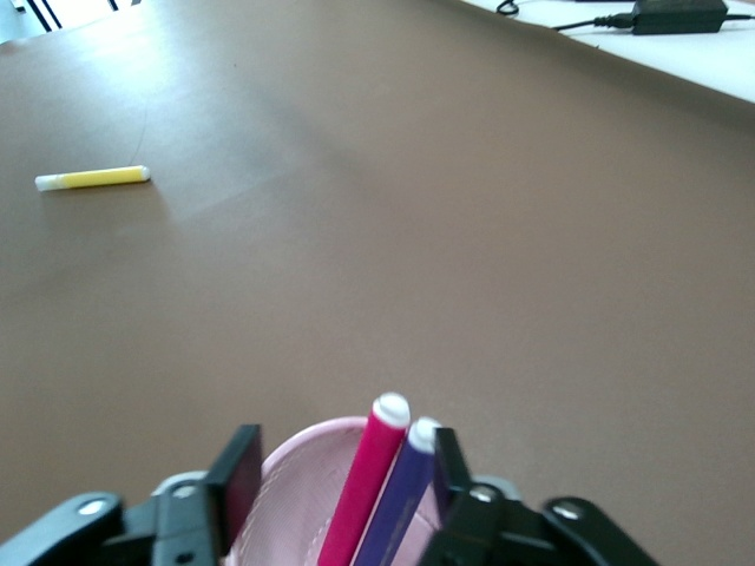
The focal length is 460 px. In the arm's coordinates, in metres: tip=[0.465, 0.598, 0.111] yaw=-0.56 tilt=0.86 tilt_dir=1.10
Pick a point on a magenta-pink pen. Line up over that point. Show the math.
Magenta-pink pen: pixel (362, 484)
Going straight down, the gripper lands at: (355, 464)
Gap right in the image ≈ 0.002 m
Gap up in the image ≈ -0.006 m
Image right, in the arm's axes = (cos(yaw), sin(yaw)) = (cos(-0.56), sin(-0.56)) = (0.847, -0.531)
Image up, in the arm's axes = (-sin(yaw), cos(yaw)) = (0.531, 0.847)
Move = gap right × image right + gap up × image up = 0.002 × (0.847, -0.531) + (-0.006) × (0.531, 0.847) = (-0.001, -0.006) m
Goal = tip + move = (0.465, 0.598) + (-0.001, -0.006) = (0.464, 0.592) m
Distance to move = √((-0.001)² + (-0.006)²) = 0.006 m
Lined up to begin with (within 0.02 m)? 0.006 < 0.02, so yes
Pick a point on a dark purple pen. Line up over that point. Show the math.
Dark purple pen: pixel (396, 494)
Going straight down, the gripper lands at: (355, 464)
Gap right in the image ≈ 0.015 m
Gap up in the image ≈ -0.009 m
Image right, in the arm's axes = (cos(yaw), sin(yaw)) = (cos(-0.56), sin(-0.56)) = (0.847, -0.531)
Image up, in the arm's axes = (-sin(yaw), cos(yaw)) = (0.531, 0.847)
Move = gap right × image right + gap up × image up = 0.015 × (0.847, -0.531) + (-0.009) × (0.531, 0.847) = (0.008, -0.016) m
Goal = tip + move = (0.465, 0.598) + (0.008, -0.016) = (0.473, 0.582) m
Distance to move = √(0.008² + (-0.016)²) = 0.018 m
Lined up to begin with (within 0.02 m)? 0.018 < 0.02, so yes
